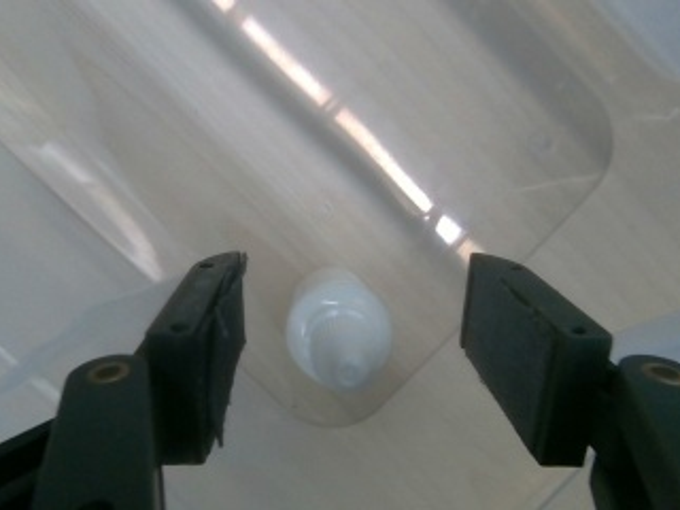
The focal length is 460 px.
Depth estimate for the point at (538, 149), please. (in centimeters) Answer: 19.1
Depth estimate for the point at (200, 41), please. (in centimeters) Answer: 17.5
Depth estimate for the point at (500, 445), please. (in centimeters) Answer: 19.8
